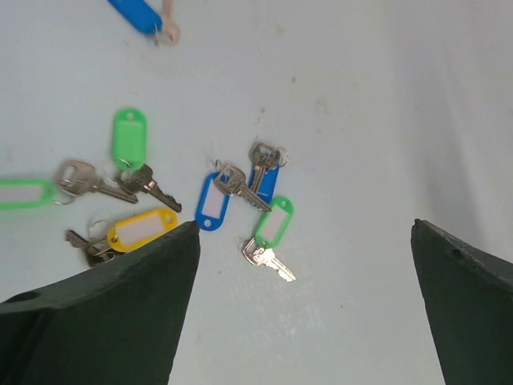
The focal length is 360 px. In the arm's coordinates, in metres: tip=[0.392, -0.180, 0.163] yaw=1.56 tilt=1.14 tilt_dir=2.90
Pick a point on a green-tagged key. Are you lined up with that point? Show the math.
Green-tagged key: at (274, 223)
Going straight down, the gripper lands at: (220, 246)
Offset right in the picture ≈ 0.045 m
Offset up in the picture ≈ 0.021 m
Picture right, in the arm's axes = (cos(yaw), sin(yaw)) = (cos(1.56), sin(1.56)) = (0.011, 1.000)
Picture up, in the arm's axes = (-sin(yaw), cos(yaw)) = (-1.000, 0.011)
Move = offset right × picture right + offset up × picture up = 0.045 × (0.011, 1.000) + 0.021 × (-1.000, 0.011) = (-0.021, 0.045) m
New position = tip + move = (0.392, -0.180) + (-0.021, 0.045) = (0.371, -0.135) m
Length of the move = √((-0.021)² + 0.045²) = 0.050 m
Lined up (within 0.02 m)? 0.050 ≥ 0.02, so no
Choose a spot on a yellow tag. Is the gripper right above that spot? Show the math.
Yellow tag: at (137, 230)
Going straight down, the gripper lands at: (220, 246)
Offset right in the picture ≈ -0.061 m
Offset up in the picture ≈ 0.010 m
Picture right, in the arm's axes = (cos(yaw), sin(yaw)) = (cos(1.56), sin(1.56)) = (0.011, 1.000)
Picture up, in the arm's axes = (-sin(yaw), cos(yaw)) = (-1.000, 0.011)
Move = offset right × picture right + offset up × picture up = -0.061 × (0.011, 1.000) + 0.010 × (-1.000, 0.011) = (-0.011, -0.061) m
New position = tip + move = (0.392, -0.180) + (-0.011, -0.061) = (0.381, -0.241) m
Length of the move = √((-0.011)² + (-0.061)²) = 0.062 m
Lined up (within 0.02 m)? 0.062 ≥ 0.02, so no
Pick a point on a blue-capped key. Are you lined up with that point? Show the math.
Blue-capped key: at (212, 204)
Going straight down, the gripper lands at: (220, 246)
Offset right in the picture ≈ -0.007 m
Offset up in the picture ≈ 0.034 m
Picture right, in the arm's axes = (cos(yaw), sin(yaw)) = (cos(1.56), sin(1.56)) = (0.011, 1.000)
Picture up, in the arm's axes = (-sin(yaw), cos(yaw)) = (-1.000, 0.011)
Move = offset right × picture right + offset up × picture up = -0.007 × (0.011, 1.000) + 0.034 × (-1.000, 0.011) = (-0.034, -0.007) m
New position = tip + move = (0.392, -0.180) + (-0.034, -0.007) = (0.358, -0.187) m
Length of the move = √((-0.034)² + (-0.007)²) = 0.035 m
Lined up (within 0.02 m)? 0.035 ≥ 0.02, so no
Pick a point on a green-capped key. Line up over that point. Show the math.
Green-capped key: at (129, 118)
Going straight down, the gripper lands at: (220, 246)
Offset right in the picture ≈ -0.074 m
Offset up in the picture ≈ 0.095 m
Picture right, in the arm's axes = (cos(yaw), sin(yaw)) = (cos(1.56), sin(1.56)) = (0.011, 1.000)
Picture up, in the arm's axes = (-sin(yaw), cos(yaw)) = (-1.000, 0.011)
Move = offset right × picture right + offset up × picture up = -0.074 × (0.011, 1.000) + 0.095 × (-1.000, 0.011) = (-0.096, -0.073) m
New position = tip + move = (0.392, -0.180) + (-0.096, -0.073) = (0.296, -0.253) m
Length of the move = √((-0.096)² + (-0.073)²) = 0.121 m
Lined up before the move (within 0.02 m)? 0.121 ≥ 0.02, so no
